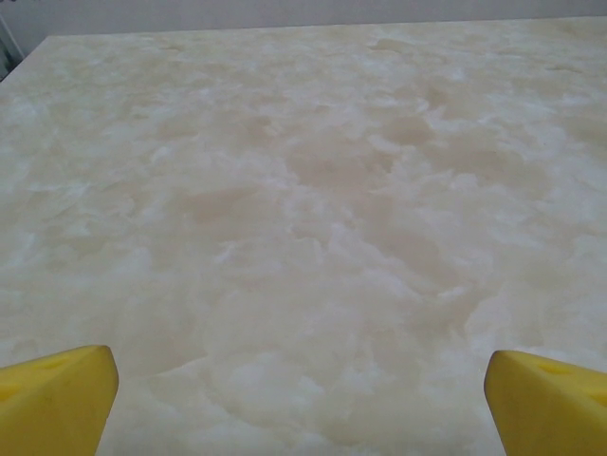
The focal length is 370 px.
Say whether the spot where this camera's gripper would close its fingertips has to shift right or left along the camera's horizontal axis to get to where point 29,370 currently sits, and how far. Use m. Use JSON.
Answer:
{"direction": "left", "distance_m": 0.056}

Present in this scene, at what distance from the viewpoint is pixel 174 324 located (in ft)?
0.578

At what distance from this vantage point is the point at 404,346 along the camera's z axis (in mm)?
166

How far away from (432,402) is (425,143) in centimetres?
17.5

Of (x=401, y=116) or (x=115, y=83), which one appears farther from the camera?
(x=115, y=83)

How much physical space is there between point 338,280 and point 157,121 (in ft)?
0.646

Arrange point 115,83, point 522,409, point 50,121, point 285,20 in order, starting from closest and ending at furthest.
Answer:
1. point 522,409
2. point 50,121
3. point 115,83
4. point 285,20

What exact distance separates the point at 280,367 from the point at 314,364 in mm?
15

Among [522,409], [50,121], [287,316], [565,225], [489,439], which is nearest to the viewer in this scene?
[522,409]

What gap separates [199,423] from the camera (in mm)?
148

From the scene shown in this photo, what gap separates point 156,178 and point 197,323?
0.374 feet

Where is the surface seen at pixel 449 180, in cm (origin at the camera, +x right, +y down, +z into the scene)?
(9.6, -3.2, 23.6)

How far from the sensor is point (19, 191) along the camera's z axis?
0.789 feet

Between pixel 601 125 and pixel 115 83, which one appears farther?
pixel 115 83

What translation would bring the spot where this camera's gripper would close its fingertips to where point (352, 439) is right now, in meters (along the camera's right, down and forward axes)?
(0.020, 0.046, 0.048)

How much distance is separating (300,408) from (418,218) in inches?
4.87

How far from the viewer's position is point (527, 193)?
22.6cm

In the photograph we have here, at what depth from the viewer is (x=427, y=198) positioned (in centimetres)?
22.6

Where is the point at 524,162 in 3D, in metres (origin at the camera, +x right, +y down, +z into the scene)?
(0.151, -0.045, 0.245)

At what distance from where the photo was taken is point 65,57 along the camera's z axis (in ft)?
1.207

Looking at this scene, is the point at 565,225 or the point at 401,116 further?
the point at 401,116

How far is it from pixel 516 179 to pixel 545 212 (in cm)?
3.0

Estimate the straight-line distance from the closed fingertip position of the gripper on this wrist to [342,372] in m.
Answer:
0.073

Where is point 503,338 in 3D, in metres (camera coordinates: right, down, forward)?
(0.093, 0.048, 0.167)

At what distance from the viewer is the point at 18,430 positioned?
64 mm

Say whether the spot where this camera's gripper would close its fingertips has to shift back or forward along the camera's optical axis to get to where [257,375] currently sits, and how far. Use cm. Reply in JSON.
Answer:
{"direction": "forward", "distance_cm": 6.5}

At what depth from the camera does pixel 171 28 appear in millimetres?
400
